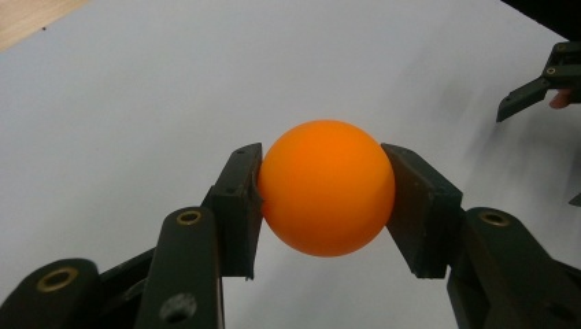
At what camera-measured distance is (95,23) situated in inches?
10.15

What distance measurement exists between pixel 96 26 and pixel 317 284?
282 mm

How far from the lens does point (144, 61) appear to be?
25.3cm

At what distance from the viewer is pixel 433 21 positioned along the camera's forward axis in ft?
1.12

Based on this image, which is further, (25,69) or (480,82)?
(480,82)

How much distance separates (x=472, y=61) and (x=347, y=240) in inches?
13.15

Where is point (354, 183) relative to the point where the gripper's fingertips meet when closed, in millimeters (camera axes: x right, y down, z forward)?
(8, 3, -28)

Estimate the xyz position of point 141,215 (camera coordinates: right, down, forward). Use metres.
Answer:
(-0.103, 0.036, 0.206)

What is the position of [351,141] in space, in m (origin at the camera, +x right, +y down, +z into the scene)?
(0.018, -0.007, 0.090)

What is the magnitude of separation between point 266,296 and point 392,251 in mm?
102

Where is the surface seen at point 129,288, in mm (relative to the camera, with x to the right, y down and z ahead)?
(-37, 28, 67)

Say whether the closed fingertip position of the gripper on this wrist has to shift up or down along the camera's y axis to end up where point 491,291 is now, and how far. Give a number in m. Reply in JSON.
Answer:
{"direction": "down", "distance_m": 0.023}

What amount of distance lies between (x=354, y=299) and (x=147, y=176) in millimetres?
174

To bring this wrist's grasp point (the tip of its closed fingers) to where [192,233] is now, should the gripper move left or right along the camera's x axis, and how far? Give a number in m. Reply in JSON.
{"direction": "left", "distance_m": 0.032}

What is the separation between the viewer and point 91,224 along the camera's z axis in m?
0.20

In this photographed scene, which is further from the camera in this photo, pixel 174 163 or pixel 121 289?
pixel 174 163

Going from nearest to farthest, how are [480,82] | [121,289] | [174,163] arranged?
[121,289]
[174,163]
[480,82]

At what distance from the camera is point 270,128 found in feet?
0.82

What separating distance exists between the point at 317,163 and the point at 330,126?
0.02m

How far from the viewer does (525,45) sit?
1.158ft

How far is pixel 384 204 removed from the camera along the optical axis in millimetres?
89

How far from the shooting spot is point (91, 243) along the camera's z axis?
0.19 meters

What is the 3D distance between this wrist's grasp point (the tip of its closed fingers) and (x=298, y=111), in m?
0.16

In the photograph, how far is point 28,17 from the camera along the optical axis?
0.862 ft

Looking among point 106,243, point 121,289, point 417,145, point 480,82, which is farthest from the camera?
point 480,82

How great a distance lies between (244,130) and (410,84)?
0.577 feet

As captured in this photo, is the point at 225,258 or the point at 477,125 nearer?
the point at 225,258
